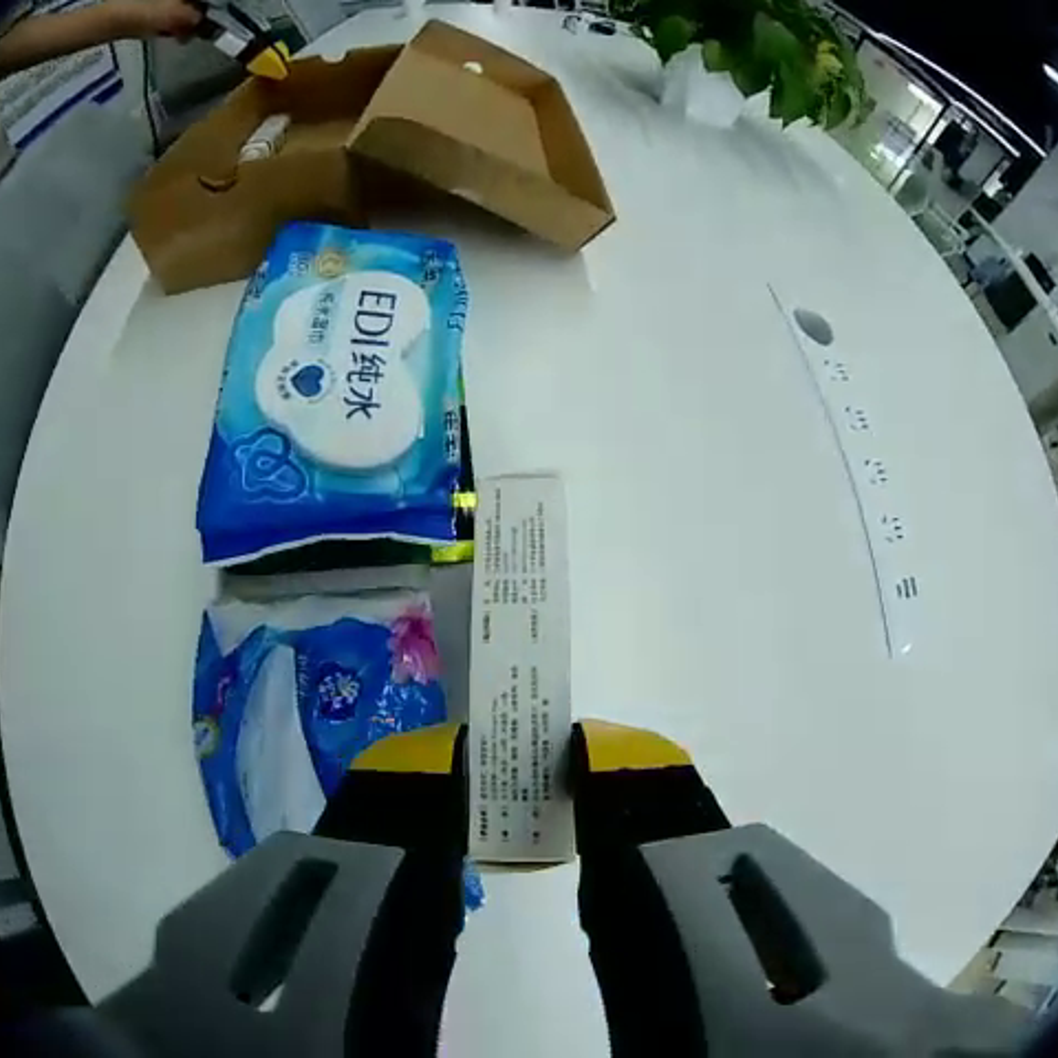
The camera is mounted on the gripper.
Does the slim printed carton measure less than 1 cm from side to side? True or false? False
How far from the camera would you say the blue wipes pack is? 17.3 cm
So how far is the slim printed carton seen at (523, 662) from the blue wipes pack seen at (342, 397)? 12.5 cm
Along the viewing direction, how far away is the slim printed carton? 11.9 cm
